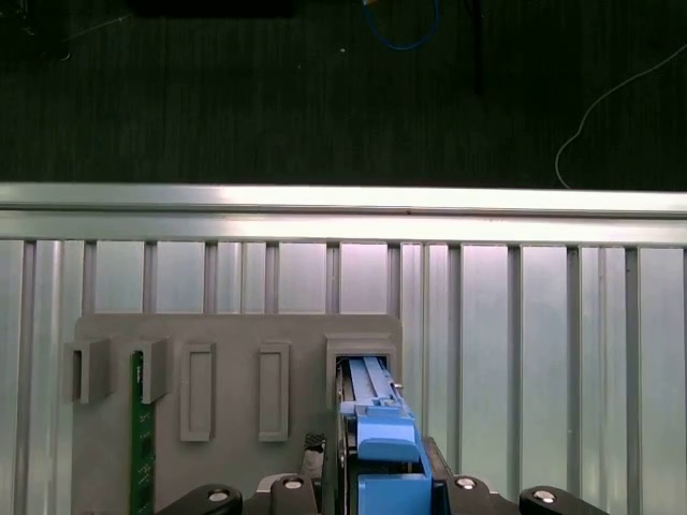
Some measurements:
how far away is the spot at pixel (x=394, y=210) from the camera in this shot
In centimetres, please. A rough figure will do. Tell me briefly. About 28 cm.
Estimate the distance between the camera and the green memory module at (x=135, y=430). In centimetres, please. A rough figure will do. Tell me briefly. Roughly 24 cm from the viewpoint.
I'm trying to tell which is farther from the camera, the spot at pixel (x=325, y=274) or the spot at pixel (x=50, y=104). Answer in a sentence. I'd go with the spot at pixel (x=50, y=104).
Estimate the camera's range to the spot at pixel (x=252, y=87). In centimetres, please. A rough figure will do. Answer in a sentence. The camera is 110 cm from the spot at pixel (x=252, y=87).
